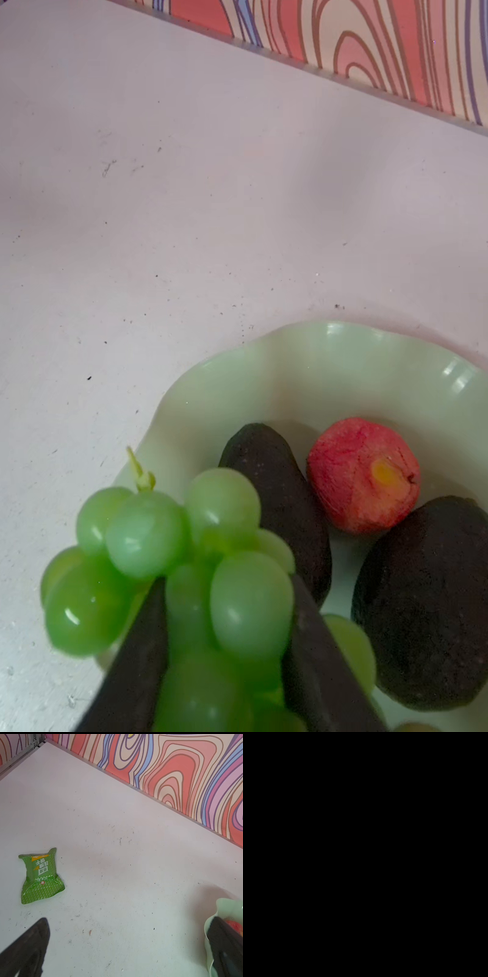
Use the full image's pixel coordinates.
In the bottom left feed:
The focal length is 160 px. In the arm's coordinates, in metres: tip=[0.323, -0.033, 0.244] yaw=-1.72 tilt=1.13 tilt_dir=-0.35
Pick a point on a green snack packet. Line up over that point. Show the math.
Green snack packet: at (40, 874)
Going straight down, the gripper lands at: (70, 950)
Offset right in the image ~ -0.075 m
Offset up in the image ~ 0.105 m
Image right, in the arm's axes = (cos(yaw), sin(yaw)) = (cos(-1.72), sin(-1.72)) = (-0.149, -0.989)
Image up, in the arm's axes = (-sin(yaw), cos(yaw)) = (0.989, -0.149)
Move = offset right * image right + offset up * image up = -0.075 * (-0.149, -0.989) + 0.105 * (0.989, -0.149) = (0.115, 0.059) m
Target = tip + move = (0.323, -0.033) + (0.115, 0.059) = (0.438, 0.026) m
Distance to move = sqrt(0.115**2 + 0.059**2) = 0.129 m
Lined up before moving (within 0.02 m)? 0.129 >= 0.02, so no
